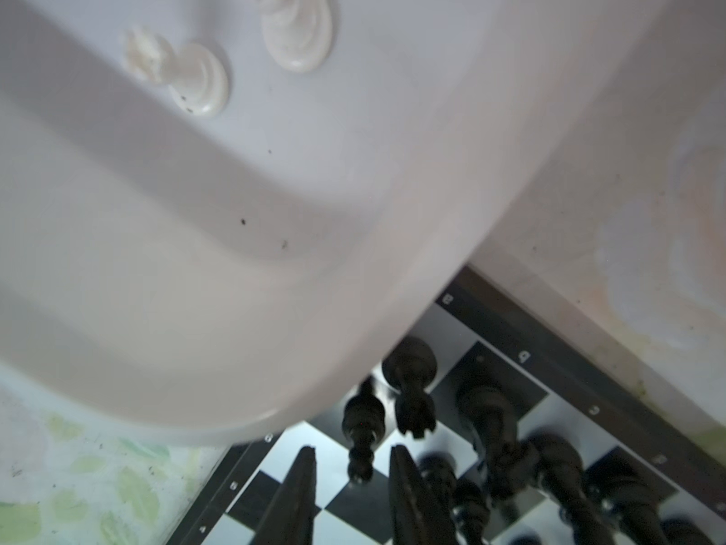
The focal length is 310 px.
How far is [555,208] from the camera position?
10.4 cm

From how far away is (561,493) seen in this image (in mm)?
96

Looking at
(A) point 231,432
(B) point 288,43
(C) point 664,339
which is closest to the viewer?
(A) point 231,432

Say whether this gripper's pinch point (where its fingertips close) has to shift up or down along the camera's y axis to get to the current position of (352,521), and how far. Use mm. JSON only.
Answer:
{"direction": "down", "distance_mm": 45}

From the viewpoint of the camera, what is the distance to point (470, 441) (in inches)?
4.39

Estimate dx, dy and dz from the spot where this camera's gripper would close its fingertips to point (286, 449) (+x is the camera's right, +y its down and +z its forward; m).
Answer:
(-0.026, 0.011, 0.026)

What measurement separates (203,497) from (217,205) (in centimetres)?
12.1

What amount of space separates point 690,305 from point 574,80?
0.119m

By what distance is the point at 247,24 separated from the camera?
0.092 metres

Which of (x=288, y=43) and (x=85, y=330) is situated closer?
(x=85, y=330)

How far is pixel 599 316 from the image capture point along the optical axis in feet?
0.371

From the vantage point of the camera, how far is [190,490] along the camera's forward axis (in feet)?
0.491

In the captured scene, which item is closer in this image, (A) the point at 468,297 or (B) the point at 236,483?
(A) the point at 468,297

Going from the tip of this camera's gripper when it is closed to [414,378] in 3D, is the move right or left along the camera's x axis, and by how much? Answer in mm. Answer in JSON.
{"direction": "right", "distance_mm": 19}

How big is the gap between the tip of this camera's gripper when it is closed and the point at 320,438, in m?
0.027

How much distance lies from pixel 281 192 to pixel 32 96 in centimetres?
8.8

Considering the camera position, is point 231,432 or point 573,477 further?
point 573,477

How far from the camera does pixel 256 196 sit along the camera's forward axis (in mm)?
106

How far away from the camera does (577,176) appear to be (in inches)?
4.00

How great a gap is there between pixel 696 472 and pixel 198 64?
208 mm

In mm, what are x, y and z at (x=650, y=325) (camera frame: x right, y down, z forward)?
(103, 18, 113)

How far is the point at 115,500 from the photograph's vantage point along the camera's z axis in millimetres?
156

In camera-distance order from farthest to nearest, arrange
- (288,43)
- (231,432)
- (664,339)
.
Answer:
(664,339) > (288,43) > (231,432)

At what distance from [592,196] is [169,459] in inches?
8.20

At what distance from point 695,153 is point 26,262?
0.186m

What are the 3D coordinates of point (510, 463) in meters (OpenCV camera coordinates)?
(0.040, 0.049, 0.082)

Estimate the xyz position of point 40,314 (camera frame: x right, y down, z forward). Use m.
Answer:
(-0.070, 0.008, 0.063)
